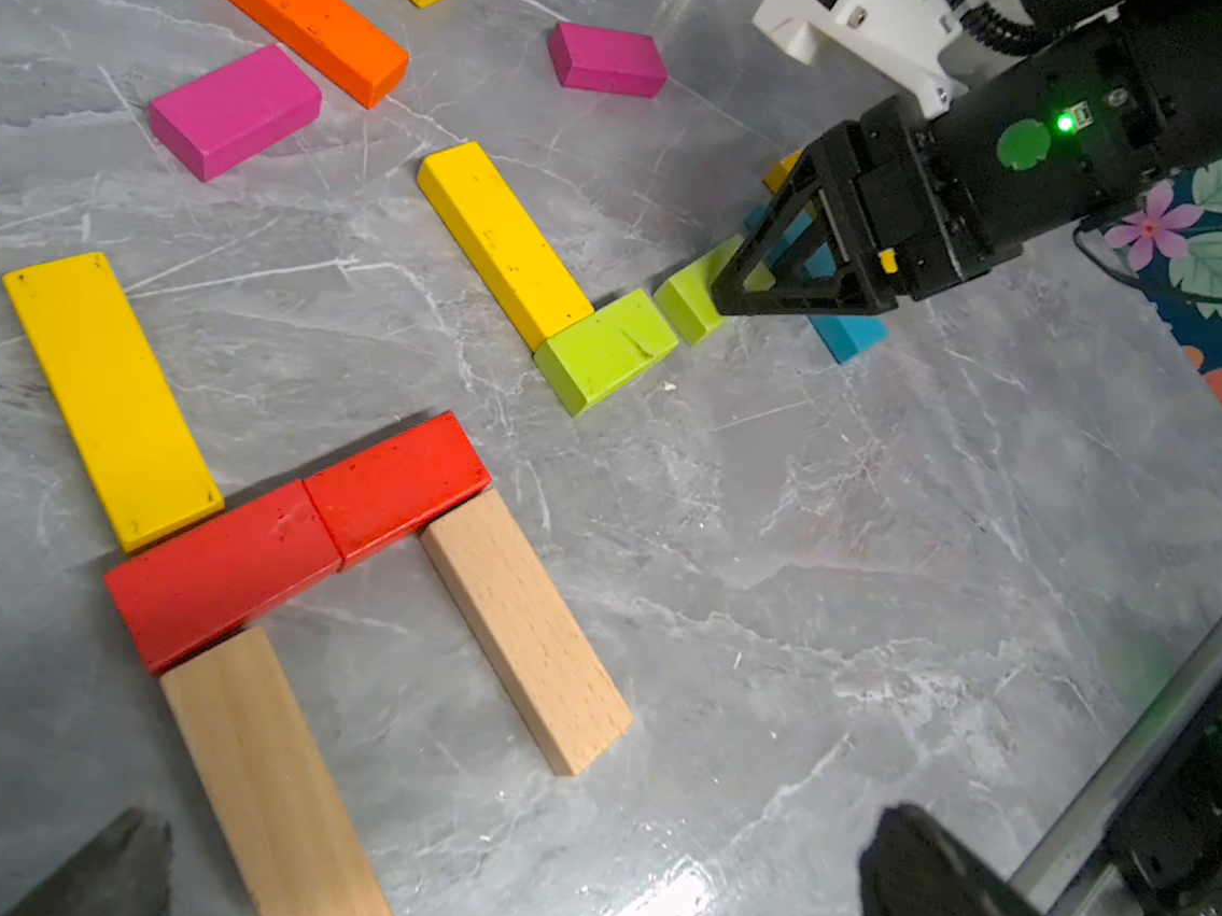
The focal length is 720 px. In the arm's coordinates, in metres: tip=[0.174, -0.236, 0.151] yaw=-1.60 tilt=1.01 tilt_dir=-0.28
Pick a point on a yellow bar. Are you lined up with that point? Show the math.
Yellow bar: at (109, 397)
Going straight down, the gripper lands at: (362, 844)
Error right in the image: about -0.090 m
Error up in the image: about 0.113 m
Image right, in the arm's axes = (cos(yaw), sin(yaw)) = (cos(-1.60), sin(-1.60)) = (-0.029, -1.000)
Image up, in the arm's axes = (-sin(yaw), cos(yaw)) = (1.000, -0.029)
Move = error right * image right + error up * image up = -0.090 * (-0.029, -1.000) + 0.113 * (1.000, -0.029) = (0.116, 0.087) m
Target = tip + move = (0.174, -0.236) + (0.116, 0.087) = (0.290, -0.149) m
Distance to move = sqrt(0.116^2 + 0.087^2) = 0.145 m
Lined up (within 0.02 m)? 0.145 >= 0.02, so no
